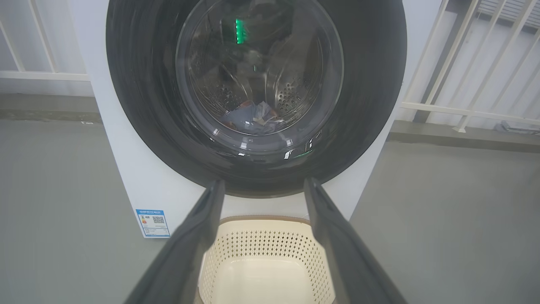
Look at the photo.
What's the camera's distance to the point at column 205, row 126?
Depth: 431 mm.
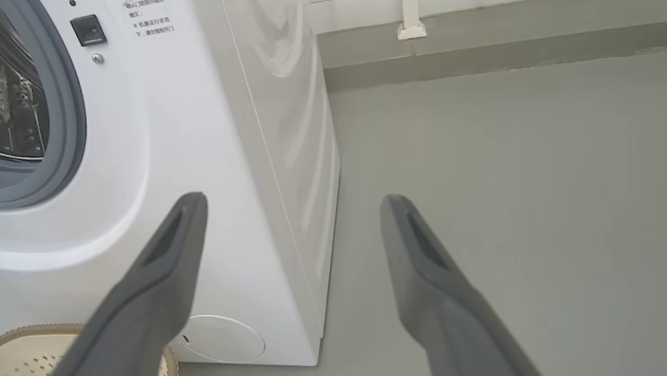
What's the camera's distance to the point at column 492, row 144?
Depth: 920 mm.
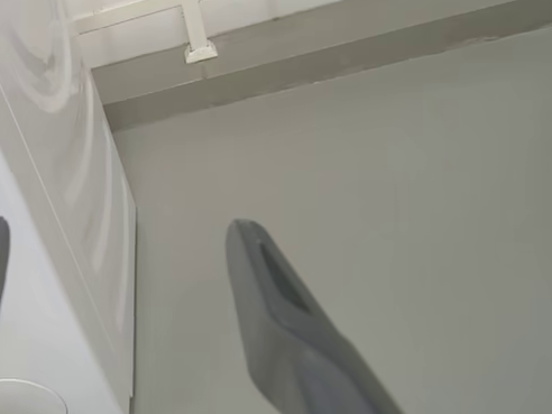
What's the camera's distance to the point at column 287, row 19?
Depth: 1430 mm.
